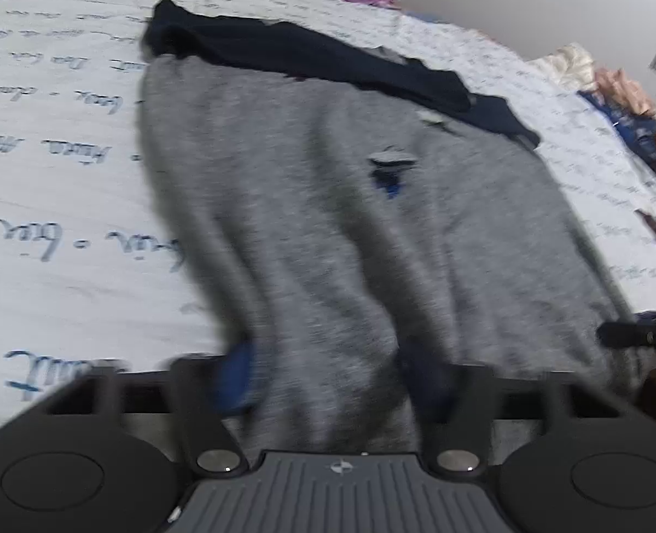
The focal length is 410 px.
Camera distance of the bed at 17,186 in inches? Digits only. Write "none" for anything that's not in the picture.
6.0
